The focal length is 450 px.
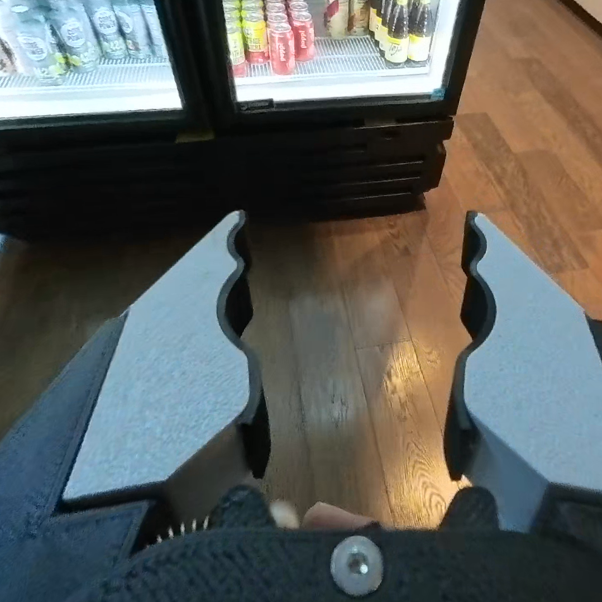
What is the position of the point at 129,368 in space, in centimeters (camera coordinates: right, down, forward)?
(-2.9, 1.1, 8.4)

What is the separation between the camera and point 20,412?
4.007 feet

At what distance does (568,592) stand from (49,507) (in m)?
0.063

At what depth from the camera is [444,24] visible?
3.563 ft

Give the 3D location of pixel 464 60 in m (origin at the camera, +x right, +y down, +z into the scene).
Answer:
(0.438, -0.645, 1.088)

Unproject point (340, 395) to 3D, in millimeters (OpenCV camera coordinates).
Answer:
(115, 234, 1196)

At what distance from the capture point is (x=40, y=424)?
7.7 cm

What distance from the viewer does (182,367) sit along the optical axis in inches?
3.29

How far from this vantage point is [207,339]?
0.088 metres

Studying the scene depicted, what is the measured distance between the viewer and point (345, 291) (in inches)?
54.02

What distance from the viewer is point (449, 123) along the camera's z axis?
4.070 feet

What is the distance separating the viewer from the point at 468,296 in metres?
0.102

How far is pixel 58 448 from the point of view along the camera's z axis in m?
0.074
